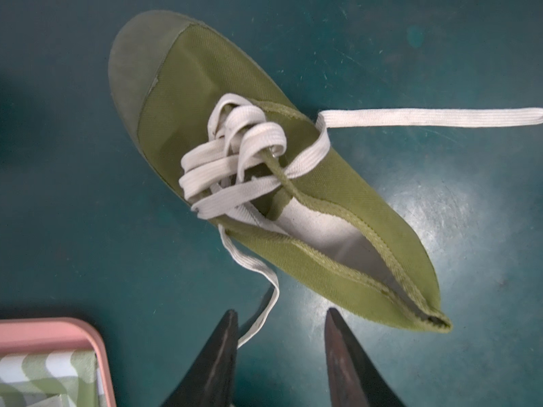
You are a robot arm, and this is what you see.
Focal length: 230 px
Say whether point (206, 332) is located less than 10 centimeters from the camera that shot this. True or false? false
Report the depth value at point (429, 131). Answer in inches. Around 6.6 inches.
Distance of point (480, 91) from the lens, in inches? It's about 6.3 inches away.
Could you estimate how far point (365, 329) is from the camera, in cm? 20.0 centimeters, roughly.
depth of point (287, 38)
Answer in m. About 0.167 meters.
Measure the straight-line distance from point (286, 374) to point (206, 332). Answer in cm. Approximately 8.2 centimeters.
